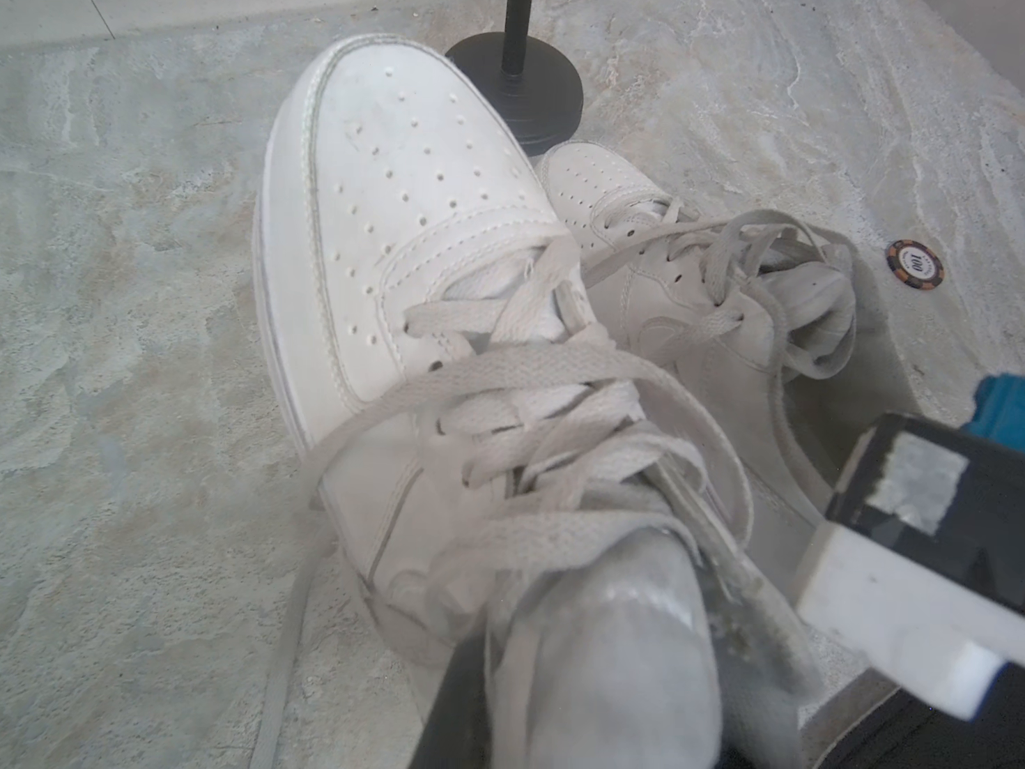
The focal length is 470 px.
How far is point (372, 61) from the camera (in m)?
0.143
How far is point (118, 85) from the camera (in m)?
0.320
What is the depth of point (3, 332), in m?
0.246
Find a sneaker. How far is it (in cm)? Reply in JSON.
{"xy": [489, 465], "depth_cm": 9.9}
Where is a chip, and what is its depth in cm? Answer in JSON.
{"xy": [912, 259], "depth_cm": 33.4}
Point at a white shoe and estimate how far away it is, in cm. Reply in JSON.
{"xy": [726, 300], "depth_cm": 17.0}
